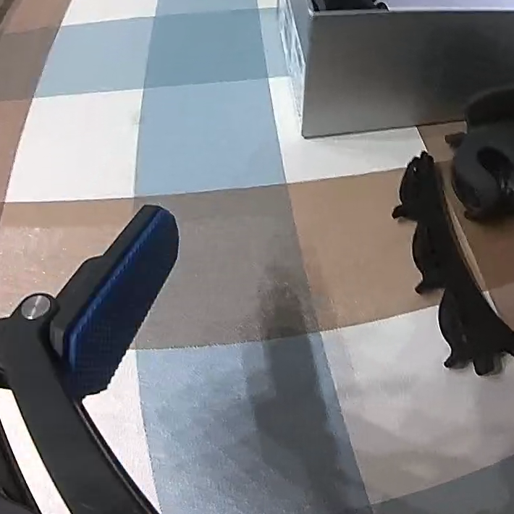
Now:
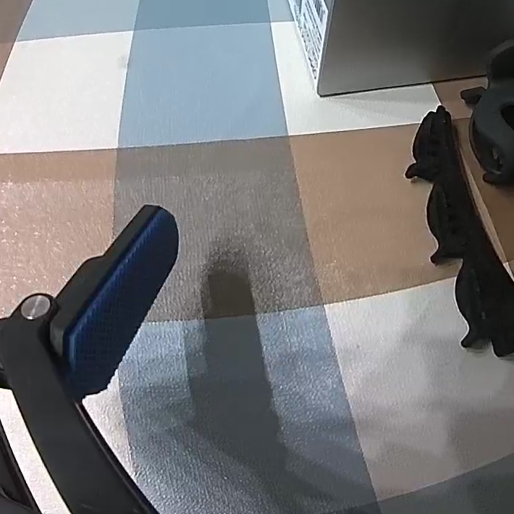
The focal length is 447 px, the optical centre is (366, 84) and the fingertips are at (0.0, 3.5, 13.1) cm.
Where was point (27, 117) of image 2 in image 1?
[48, 169]
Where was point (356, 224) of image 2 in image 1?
[348, 260]
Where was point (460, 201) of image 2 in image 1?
[442, 237]
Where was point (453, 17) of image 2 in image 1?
[434, 66]
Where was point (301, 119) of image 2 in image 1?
[297, 167]
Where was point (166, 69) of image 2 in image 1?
[173, 124]
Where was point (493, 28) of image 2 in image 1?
[475, 74]
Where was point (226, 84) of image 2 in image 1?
[229, 137]
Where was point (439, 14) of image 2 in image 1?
[419, 64]
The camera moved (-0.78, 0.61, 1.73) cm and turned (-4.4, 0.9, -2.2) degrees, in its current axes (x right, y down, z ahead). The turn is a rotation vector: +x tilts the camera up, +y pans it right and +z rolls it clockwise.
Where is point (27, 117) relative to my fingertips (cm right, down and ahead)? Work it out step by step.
Match in image 1: (48, 169)
Lens distortion: too large to triangulate
Estimated depth ~ 13.7 cm
Right of the camera ~ -13.3 cm
Down from the camera ~ 1.3 cm
Offset = (right, down, depth) - fingertips = (-13.3, 1.3, 13.7) - (0.0, 3.5, 13.1) = (-13.3, -2.2, 0.6) cm
If I closed now, would that point be between the fingertips? no
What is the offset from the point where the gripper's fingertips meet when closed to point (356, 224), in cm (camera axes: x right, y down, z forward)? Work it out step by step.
Match in image 1: (348, 260)
Lens distortion: small
Without the rotation = (348, 260) rotated by (4.4, -0.9, 2.2) degrees = (336, 221)
Disparity in x = 336 - 356 = -20 px
Pixels from centre = 336 - 366 = -30 px
Depth = (focal length * move right - pixels from centre * move ahead) / disparity = (447 * (-0.78) - (-30) * 1.73) / (-20) = (-348.66 - (-51.9)) / (-20) = -296.76 / (-20) = 14.8 cm
Right of the camera ~ -0.4 cm
Down from the camera ~ 4.8 cm
Offset = (right, down, depth) - fingertips = (-0.4, 4.8, 14.8) - (0.0, 3.5, 13.1) = (-0.4, 1.3, 1.7) cm
If I closed now, would that point be between the fingertips? maybe
